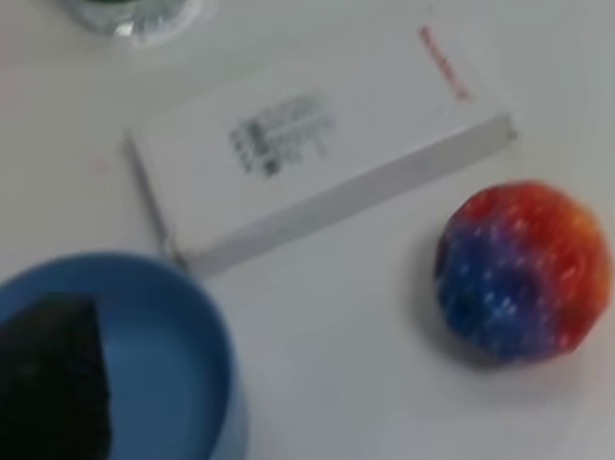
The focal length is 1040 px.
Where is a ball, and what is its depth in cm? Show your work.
Location: (524, 272)
Edges: (523, 182), (523, 361)
Span in pixels = 361 - 182 = 179 px
Physical span: about 6.7 cm
Distance = focal length * physical span / span in pixels = 1040 * 6.7 / 179 = 38.9 cm
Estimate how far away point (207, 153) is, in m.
0.457
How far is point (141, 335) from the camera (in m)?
0.422
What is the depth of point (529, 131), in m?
0.495
